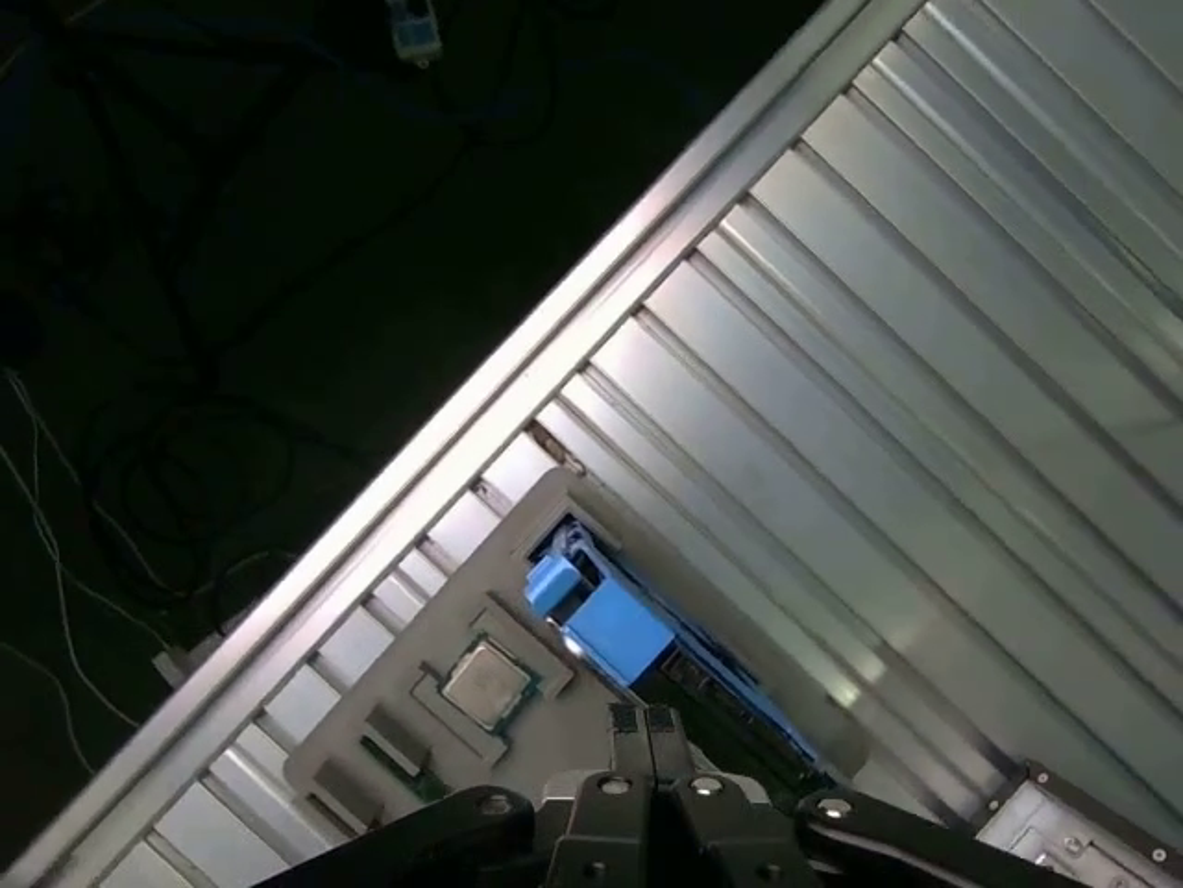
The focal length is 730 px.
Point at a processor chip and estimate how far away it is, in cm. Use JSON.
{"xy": [487, 685], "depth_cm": 34.8}
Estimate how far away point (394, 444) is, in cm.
119.7
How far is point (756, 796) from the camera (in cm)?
10.8
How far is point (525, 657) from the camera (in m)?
0.351
